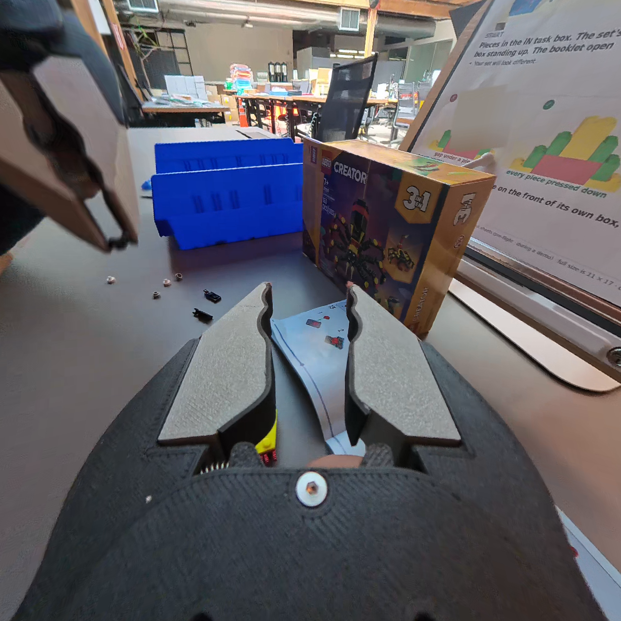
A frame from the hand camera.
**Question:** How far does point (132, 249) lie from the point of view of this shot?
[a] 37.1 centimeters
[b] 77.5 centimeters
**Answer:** a

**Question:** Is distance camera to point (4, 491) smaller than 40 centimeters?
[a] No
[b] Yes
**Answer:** b

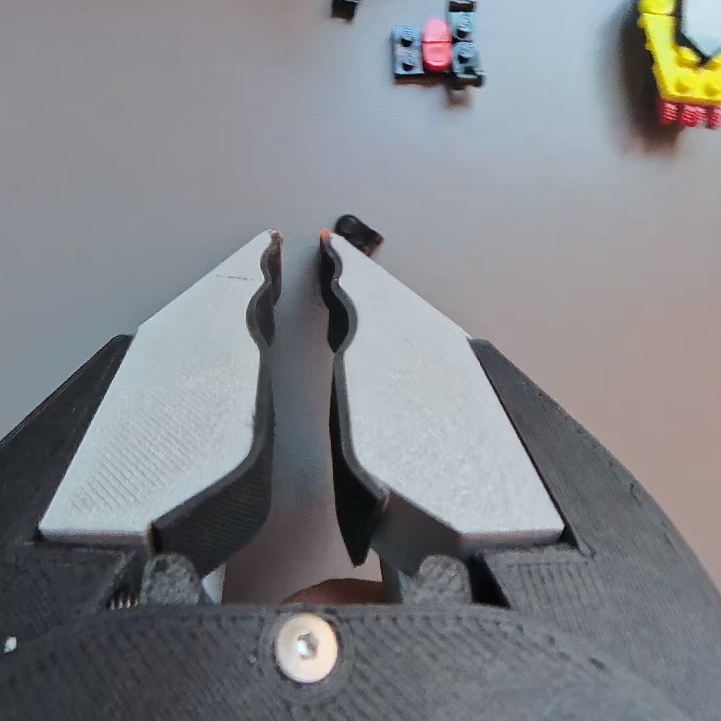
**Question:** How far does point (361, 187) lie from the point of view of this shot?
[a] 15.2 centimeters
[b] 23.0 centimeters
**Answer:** a

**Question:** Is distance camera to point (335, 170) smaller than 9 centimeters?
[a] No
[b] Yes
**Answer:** a

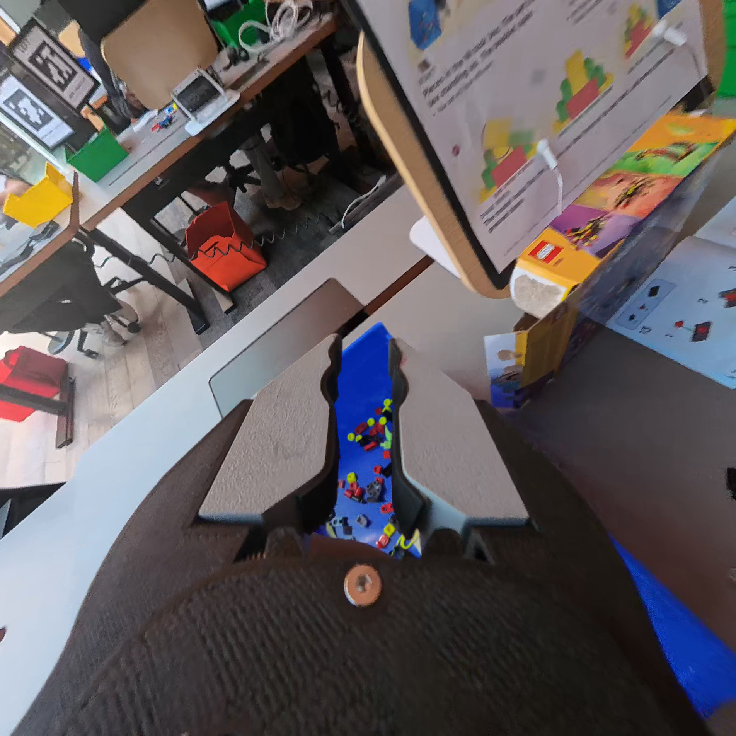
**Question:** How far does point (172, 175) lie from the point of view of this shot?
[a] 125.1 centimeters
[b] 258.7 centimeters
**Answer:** a

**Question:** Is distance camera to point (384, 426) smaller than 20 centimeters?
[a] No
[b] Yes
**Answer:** a

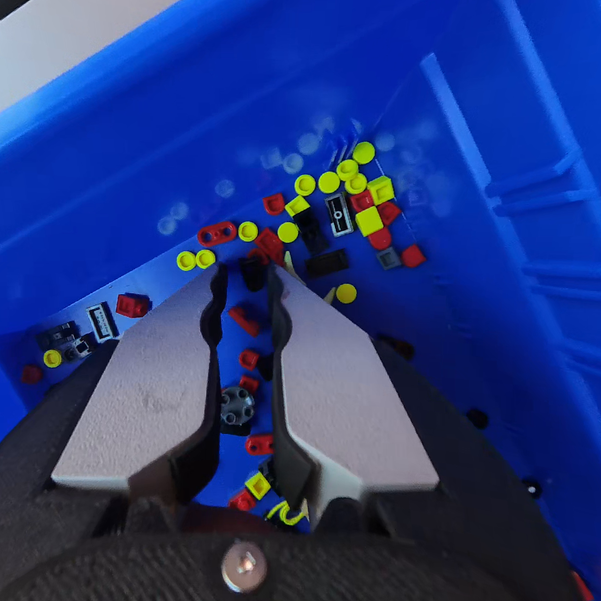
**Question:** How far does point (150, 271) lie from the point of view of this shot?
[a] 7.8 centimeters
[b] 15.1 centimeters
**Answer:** b

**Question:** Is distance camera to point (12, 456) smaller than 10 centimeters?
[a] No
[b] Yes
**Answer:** b

